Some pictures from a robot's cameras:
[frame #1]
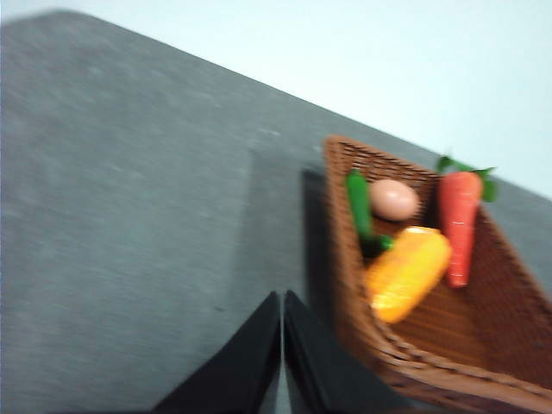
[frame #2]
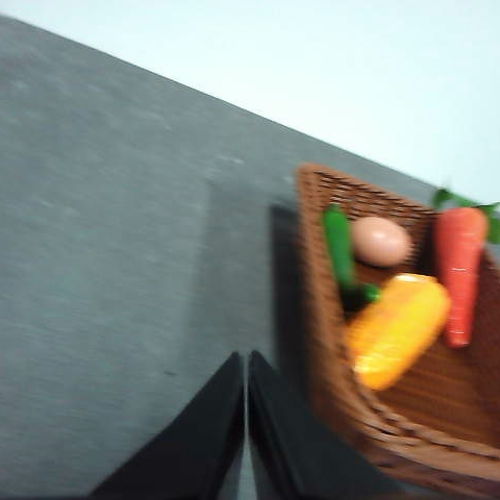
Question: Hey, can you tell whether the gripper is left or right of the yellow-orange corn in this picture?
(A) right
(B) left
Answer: B

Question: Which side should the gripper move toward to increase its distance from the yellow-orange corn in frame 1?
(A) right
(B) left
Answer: B

